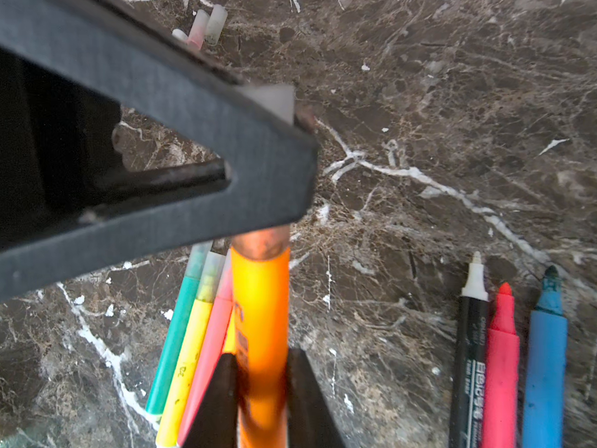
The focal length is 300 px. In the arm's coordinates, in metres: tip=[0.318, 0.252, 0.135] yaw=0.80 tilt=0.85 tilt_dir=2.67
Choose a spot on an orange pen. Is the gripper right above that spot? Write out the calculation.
Orange pen: pixel (259, 302)
Spot straight below the gripper: (263, 368)
Gap right in the image: about 0.006 m
Gap up in the image: about 0.018 m
Image right, in the arm's axes = (cos(yaw), sin(yaw)) = (cos(0.80), sin(0.80)) = (0.697, 0.717)
Image up, in the arm's axes = (-sin(yaw), cos(yaw)) = (-0.717, 0.697)
Move = gap right * image right + gap up * image up = 0.006 * (0.697, 0.717) + 0.018 * (-0.717, 0.697) = (-0.009, 0.017) m
Goal = tip + move = (0.318, 0.252) + (-0.009, 0.017) = (0.309, 0.269) m
Length of the move = sqrt((-0.009)^2 + 0.017^2) = 0.019 m
Lined up (within 0.02 m)? 0.019 < 0.02, so yes
